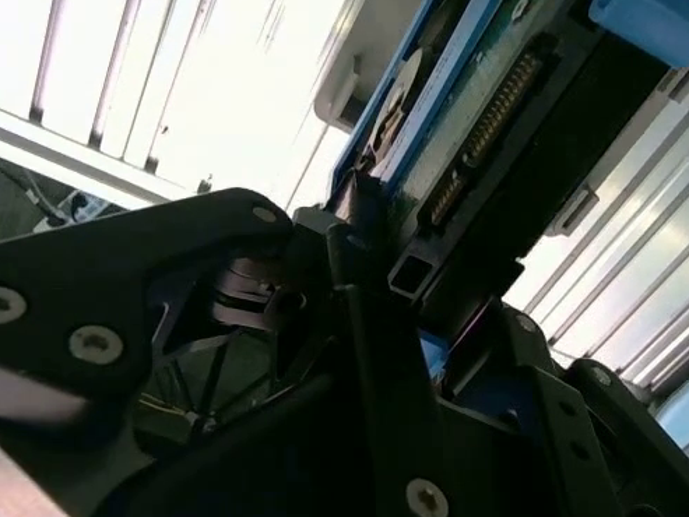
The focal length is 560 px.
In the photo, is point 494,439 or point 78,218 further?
point 78,218

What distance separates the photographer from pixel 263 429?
72 millimetres

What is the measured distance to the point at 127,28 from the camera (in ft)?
1.173

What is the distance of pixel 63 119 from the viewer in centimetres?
38.9

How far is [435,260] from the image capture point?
0.375 feet

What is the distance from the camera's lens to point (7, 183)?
134.2 centimetres

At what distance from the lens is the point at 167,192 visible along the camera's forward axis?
0.415m

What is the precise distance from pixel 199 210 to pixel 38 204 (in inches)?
56.84

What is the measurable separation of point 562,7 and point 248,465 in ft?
0.283

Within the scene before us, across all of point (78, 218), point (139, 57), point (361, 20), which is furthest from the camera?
point (78, 218)

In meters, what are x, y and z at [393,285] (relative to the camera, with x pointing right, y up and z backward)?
(0.010, -0.006, -0.116)

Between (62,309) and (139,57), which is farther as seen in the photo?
(139,57)

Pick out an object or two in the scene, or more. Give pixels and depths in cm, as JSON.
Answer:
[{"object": "disk", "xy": [487, 87], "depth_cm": 10.7}]

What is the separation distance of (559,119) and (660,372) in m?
0.494

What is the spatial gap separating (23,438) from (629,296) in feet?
1.571

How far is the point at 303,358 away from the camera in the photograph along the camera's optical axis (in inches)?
3.97

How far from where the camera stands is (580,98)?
3.76 inches

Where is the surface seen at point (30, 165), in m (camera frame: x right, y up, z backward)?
(-0.224, 0.066, -0.405)
